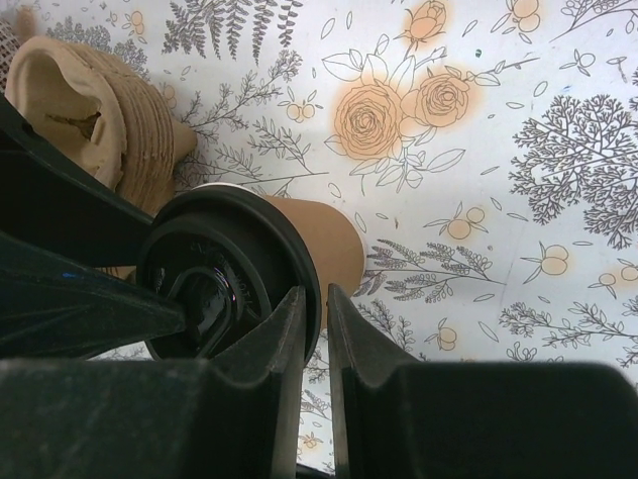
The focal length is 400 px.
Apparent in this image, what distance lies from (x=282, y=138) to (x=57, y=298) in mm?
157

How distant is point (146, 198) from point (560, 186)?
22.5cm

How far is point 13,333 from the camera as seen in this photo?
0.13 metres

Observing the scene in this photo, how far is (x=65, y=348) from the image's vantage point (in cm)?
14.8

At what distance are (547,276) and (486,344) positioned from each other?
4.8cm

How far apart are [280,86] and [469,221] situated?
13.8 centimetres

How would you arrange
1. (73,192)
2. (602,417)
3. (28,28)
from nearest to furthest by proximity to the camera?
(602,417)
(73,192)
(28,28)

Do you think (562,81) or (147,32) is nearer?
(562,81)

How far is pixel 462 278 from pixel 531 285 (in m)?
0.03

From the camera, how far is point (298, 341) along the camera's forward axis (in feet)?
0.38

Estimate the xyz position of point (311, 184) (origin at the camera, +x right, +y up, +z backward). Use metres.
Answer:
(-0.005, 0.034, -0.245)

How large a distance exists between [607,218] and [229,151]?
0.715ft

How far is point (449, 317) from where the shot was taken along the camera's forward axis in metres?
0.22

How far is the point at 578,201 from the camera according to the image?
0.599 feet

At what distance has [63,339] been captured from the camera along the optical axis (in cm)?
14.5

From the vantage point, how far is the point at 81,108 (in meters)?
0.26

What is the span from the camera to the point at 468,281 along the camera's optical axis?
0.21 metres

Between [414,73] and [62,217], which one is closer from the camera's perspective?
[62,217]

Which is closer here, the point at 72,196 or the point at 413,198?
the point at 72,196

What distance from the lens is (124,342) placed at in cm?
15.8

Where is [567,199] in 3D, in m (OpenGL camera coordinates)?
(0.117, 0.019, -0.185)

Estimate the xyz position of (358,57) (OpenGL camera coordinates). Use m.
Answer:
(0.022, 0.100, -0.219)

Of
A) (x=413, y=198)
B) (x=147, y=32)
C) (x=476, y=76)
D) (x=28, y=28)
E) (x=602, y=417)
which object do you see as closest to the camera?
(x=602, y=417)
